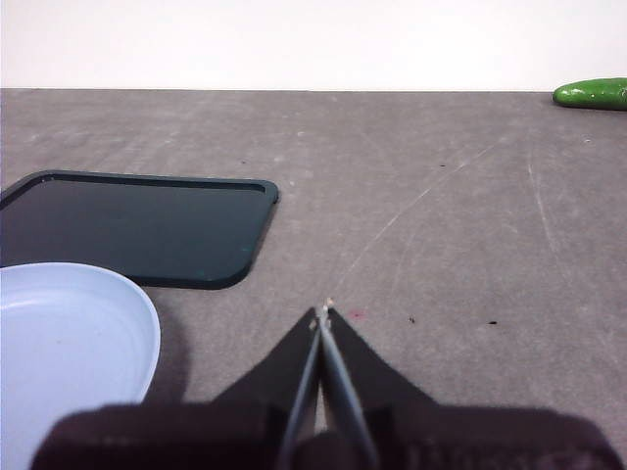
Input: Report the depth value at the plate @ (69, 332).
Output: 291mm
Input: What distance separates pixel (201, 95) from the camera?
Output: 725mm
Input: Is the tray @ (137, 225) out past 940mm from the camera? True or false?
Output: False
Input: Now find how far the tray @ (137, 225) is from the table @ (441, 195).
Output: 284mm
